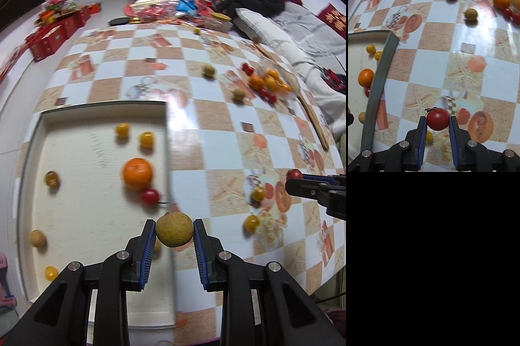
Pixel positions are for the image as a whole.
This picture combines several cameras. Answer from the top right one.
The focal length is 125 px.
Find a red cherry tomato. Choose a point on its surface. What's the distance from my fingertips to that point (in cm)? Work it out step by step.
Where the fingertips would meet: pixel (438, 123), depth: about 12.9 cm
Red cherry tomato: pixel (438, 119), depth: about 11.4 cm
Forward = object depth - fingertip depth = 11.4 - 12.9 = -1.5 cm
Right of the fingertips: about 0.0 cm
Down from the fingertips: about -0.8 cm
Total distance = sqrt(forward^2 + right^2 + down^2) = sqrt((-1.5)^2 + 0.0^2 + (-0.8)^2) = 1.7 cm
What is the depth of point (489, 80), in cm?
18.9
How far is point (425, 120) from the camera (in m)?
0.115
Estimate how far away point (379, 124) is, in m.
0.230
